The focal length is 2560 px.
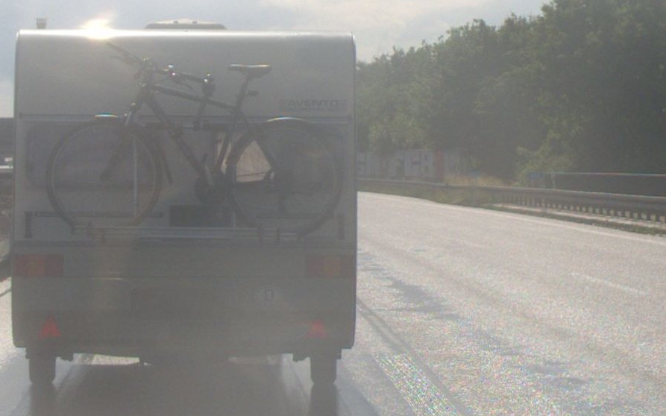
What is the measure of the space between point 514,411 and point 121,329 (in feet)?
8.08

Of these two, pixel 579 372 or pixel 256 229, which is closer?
pixel 256 229

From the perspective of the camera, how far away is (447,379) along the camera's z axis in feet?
59.2

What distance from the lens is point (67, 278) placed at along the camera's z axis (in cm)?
1536

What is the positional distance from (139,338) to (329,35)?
2.20 m

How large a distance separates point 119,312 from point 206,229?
0.73 meters

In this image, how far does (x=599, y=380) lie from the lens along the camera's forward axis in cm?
1802

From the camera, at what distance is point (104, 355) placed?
15893mm

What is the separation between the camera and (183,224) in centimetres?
1551

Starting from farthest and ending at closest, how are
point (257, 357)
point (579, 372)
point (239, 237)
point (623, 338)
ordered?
1. point (623, 338)
2. point (579, 372)
3. point (257, 357)
4. point (239, 237)

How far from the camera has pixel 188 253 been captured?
1548cm

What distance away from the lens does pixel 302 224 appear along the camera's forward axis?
15.5 meters

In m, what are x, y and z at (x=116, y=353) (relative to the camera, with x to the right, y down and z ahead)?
(-1.34, 0.89, 15.77)

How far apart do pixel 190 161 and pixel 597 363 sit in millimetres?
4900

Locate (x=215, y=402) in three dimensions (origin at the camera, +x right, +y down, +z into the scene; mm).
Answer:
(-740, 1223, 16122)

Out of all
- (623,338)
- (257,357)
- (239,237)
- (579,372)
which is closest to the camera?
(239,237)

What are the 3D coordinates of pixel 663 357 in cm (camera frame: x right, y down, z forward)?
(258, 116, 2010)

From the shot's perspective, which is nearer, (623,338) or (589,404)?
(589,404)

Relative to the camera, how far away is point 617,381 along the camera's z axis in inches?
708

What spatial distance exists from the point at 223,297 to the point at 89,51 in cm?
173

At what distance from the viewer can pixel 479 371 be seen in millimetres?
18699

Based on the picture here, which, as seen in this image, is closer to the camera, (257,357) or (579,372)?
(257,357)

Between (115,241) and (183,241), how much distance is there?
410mm
